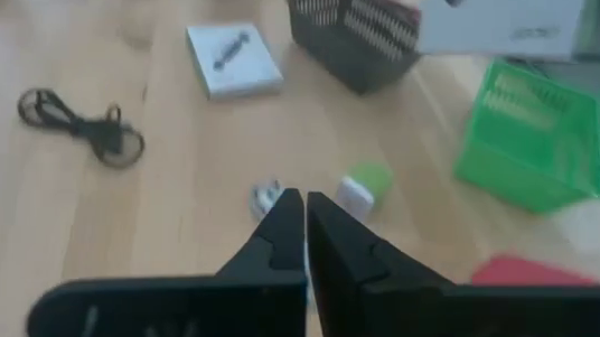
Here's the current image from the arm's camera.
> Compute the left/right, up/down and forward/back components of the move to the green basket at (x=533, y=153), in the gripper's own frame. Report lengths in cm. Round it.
28cm to the right; 8cm down; 28cm forward
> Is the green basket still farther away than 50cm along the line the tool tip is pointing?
nope
